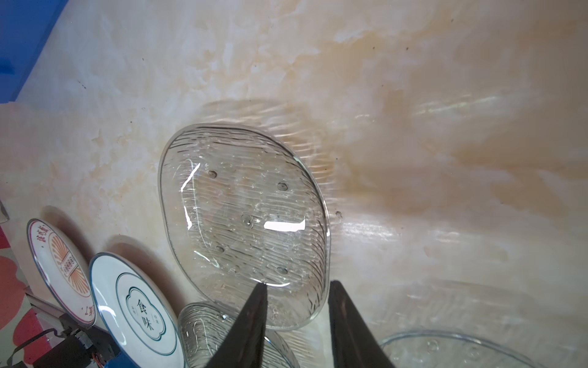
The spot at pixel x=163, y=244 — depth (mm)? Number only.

222

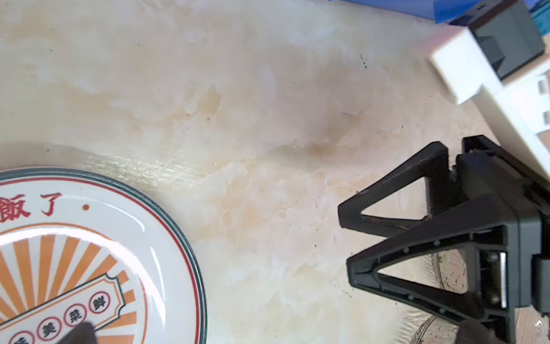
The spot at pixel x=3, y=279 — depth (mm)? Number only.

203

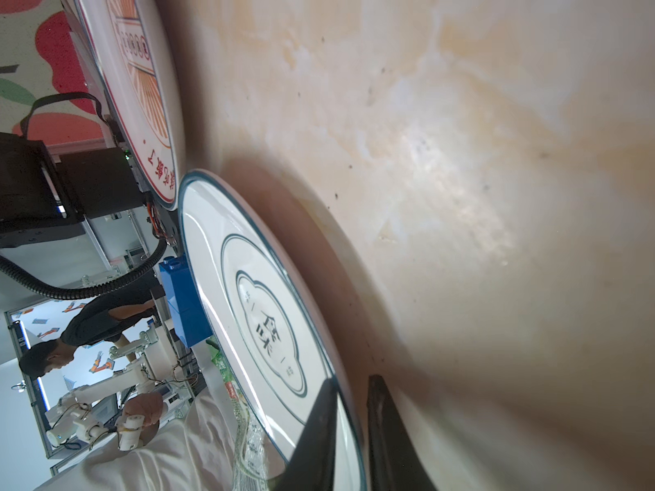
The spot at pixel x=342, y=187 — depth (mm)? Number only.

83

